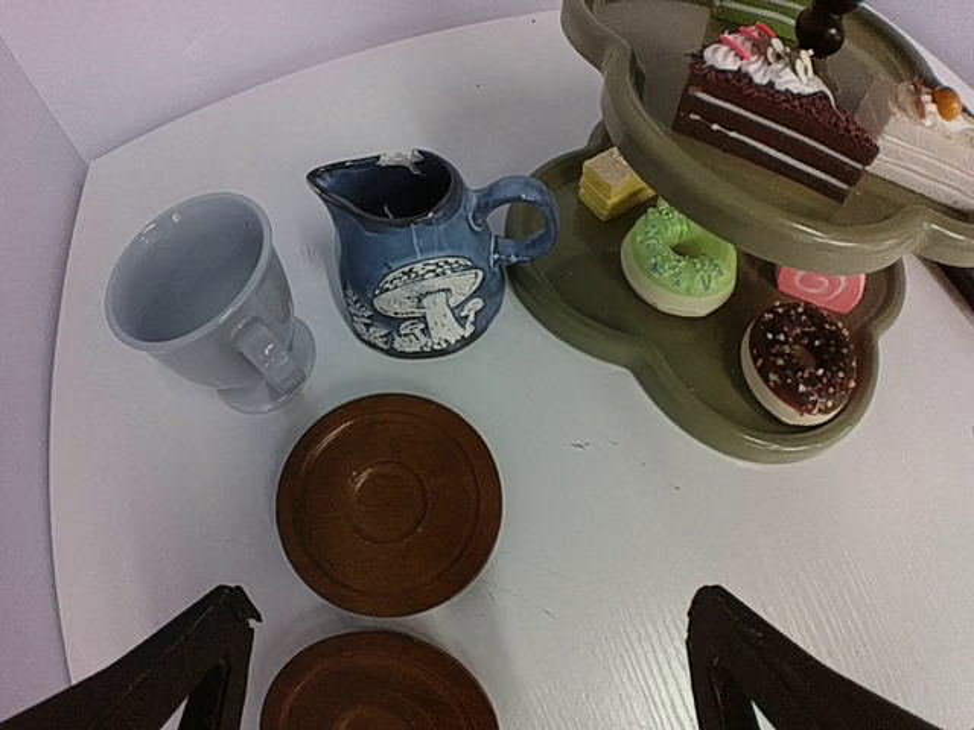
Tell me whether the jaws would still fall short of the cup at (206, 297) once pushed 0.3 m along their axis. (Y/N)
N
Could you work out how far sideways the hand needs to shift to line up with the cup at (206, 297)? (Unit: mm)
The left/right gap between the gripper fingers and the cup at (206, 297) measures 137 mm to the left.
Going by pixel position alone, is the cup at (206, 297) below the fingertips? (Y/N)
N.
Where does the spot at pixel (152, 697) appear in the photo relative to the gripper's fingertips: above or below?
In the photo, the spot at pixel (152, 697) is below the gripper's fingertips.
